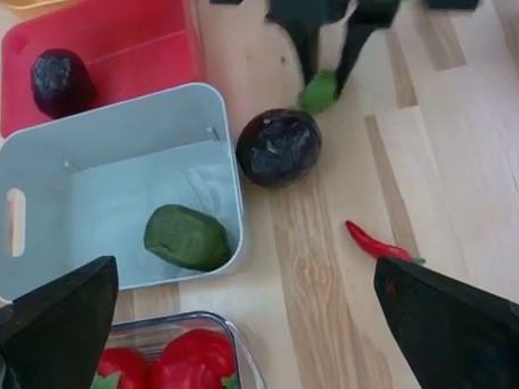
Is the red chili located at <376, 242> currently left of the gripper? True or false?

False

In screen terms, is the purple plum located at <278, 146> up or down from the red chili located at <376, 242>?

Up

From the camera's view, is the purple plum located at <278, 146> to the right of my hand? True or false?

True

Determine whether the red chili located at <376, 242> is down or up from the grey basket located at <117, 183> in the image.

Down

